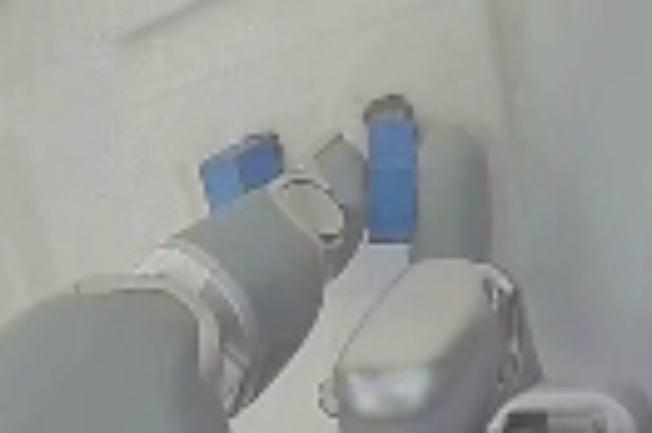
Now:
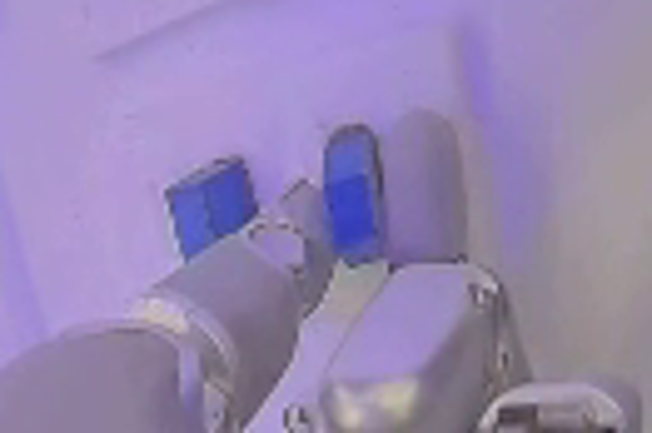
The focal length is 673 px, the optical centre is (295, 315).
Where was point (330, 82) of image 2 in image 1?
[365, 54]
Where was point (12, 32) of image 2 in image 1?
[37, 14]
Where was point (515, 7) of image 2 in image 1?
out of view
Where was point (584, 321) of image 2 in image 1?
[619, 292]
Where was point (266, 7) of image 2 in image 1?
out of view
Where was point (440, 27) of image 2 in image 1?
out of view
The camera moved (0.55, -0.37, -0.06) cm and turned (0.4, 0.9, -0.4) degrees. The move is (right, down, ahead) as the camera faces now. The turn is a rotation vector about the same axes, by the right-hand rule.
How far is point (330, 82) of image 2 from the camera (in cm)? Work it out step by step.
Match in image 1: (365, 54)
Lens distortion: too large to triangulate
Depth by eye ≈ 14.8 cm
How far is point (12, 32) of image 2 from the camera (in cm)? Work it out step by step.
Match in image 1: (37, 14)
Lens distortion: too large to triangulate
Depth by eye ≈ 20.2 cm
